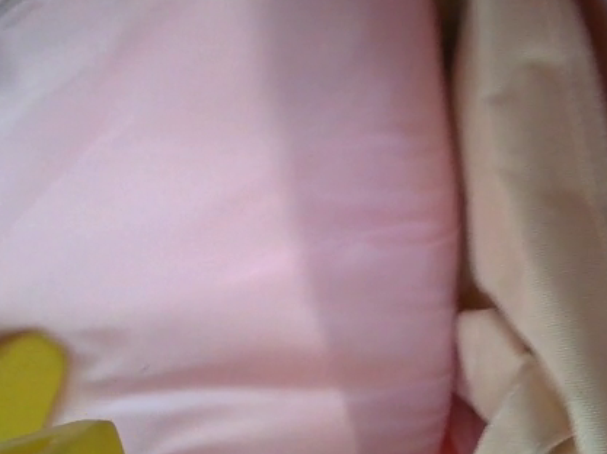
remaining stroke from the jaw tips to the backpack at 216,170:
9.6 centimeters
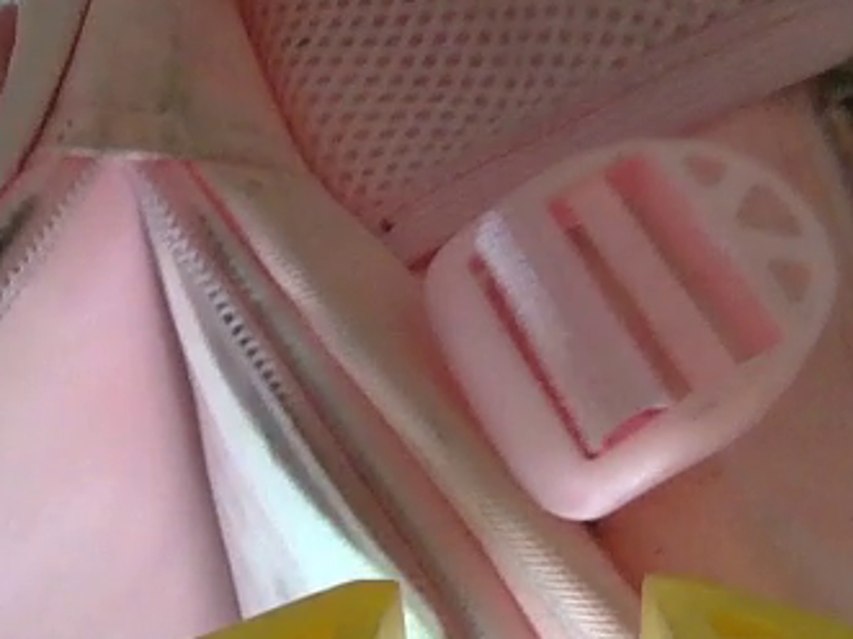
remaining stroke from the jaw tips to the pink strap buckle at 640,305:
2.3 centimeters
